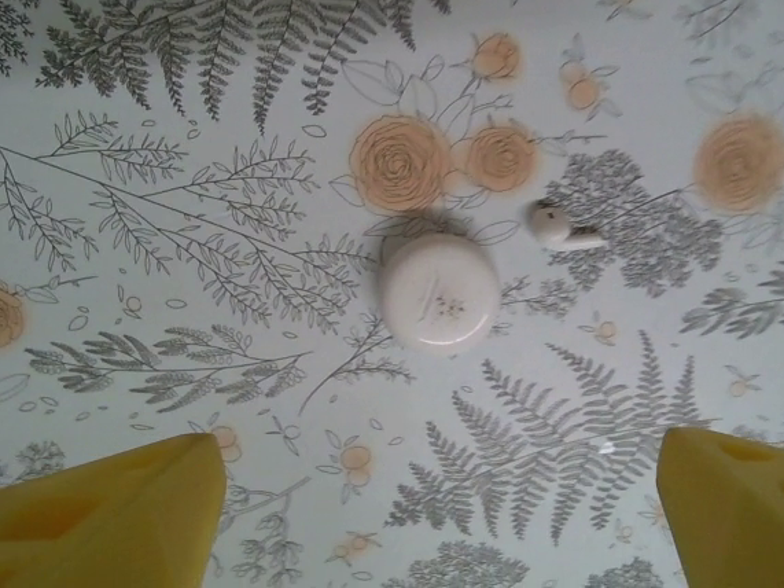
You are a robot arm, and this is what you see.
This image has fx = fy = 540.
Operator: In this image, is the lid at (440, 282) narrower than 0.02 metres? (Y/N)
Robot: N.
